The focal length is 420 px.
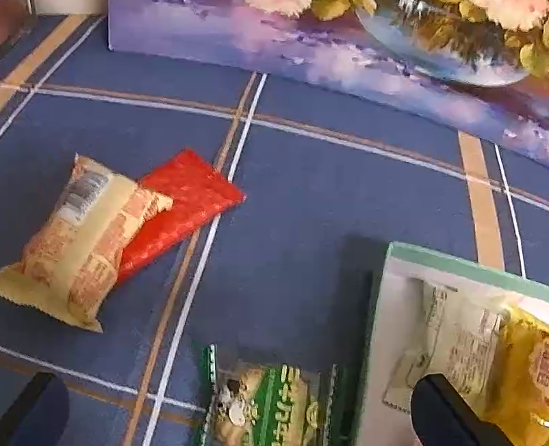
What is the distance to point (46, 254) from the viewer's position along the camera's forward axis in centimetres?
18.7

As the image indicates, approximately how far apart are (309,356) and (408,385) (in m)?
0.060

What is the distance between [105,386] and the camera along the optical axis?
198 millimetres

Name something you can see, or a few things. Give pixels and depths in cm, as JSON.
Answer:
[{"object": "cream-and-orange bun packet", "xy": [79, 247], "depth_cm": 19.5}, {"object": "green-wrapped round cracker", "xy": [270, 422], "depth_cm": 18.3}, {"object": "red foil packet", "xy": [192, 210], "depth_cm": 26.1}]

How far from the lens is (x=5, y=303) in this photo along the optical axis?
0.698 feet

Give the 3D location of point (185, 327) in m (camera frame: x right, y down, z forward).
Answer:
(-0.050, 0.058, 0.226)

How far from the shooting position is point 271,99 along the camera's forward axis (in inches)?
14.02

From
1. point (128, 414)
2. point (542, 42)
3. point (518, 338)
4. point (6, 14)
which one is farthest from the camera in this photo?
point (6, 14)

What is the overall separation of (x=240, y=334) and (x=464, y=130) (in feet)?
0.979

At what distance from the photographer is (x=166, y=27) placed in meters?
0.355

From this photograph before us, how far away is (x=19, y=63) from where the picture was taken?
353mm

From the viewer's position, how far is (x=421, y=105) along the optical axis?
1.218ft

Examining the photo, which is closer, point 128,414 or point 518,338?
point 128,414

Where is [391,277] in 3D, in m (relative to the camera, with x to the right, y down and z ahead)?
(0.075, 0.034, 0.260)

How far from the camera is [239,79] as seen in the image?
1.207 feet

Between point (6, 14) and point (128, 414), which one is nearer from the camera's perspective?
point (128, 414)

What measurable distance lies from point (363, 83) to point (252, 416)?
30.2cm

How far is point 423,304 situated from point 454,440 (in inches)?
6.95
